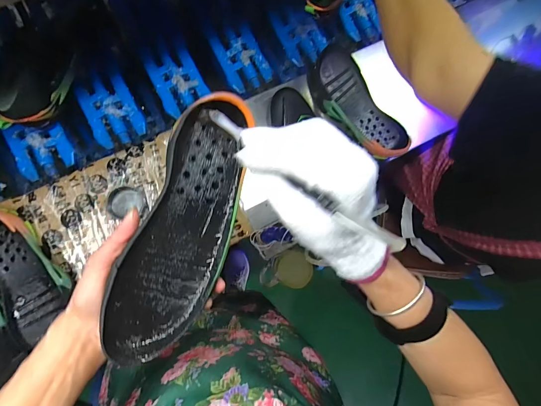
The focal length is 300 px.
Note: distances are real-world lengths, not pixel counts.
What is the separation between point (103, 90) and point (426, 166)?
708 millimetres

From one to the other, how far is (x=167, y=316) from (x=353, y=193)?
21.1cm

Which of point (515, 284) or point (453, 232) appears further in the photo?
point (515, 284)

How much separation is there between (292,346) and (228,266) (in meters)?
0.736

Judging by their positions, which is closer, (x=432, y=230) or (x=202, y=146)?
(x=202, y=146)

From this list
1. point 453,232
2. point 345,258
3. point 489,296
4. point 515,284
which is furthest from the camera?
point 489,296

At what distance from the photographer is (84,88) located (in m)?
0.565

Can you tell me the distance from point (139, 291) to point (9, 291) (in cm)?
36.0

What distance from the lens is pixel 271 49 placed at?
2.718 feet

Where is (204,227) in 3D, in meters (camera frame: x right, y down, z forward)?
(-0.066, 0.024, 0.304)

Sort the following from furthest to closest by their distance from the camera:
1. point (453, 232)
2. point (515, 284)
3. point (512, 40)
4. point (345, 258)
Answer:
1. point (512, 40)
2. point (515, 284)
3. point (453, 232)
4. point (345, 258)

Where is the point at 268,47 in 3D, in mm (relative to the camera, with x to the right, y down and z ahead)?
(-5, -427, 827)

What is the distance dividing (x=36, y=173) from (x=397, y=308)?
0.631 meters

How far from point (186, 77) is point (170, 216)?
415 mm

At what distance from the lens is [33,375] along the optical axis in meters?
0.258

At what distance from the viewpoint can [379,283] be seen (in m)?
0.270

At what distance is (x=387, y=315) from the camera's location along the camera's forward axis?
0.291 meters

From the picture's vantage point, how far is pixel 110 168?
0.536 meters

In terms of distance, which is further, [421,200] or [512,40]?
[512,40]

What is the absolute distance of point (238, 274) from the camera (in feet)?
3.902

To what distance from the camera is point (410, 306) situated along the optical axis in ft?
0.930

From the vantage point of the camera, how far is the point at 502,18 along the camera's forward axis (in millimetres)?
1121

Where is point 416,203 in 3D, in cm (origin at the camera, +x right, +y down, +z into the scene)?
(34.8, 0.1, 71.9)
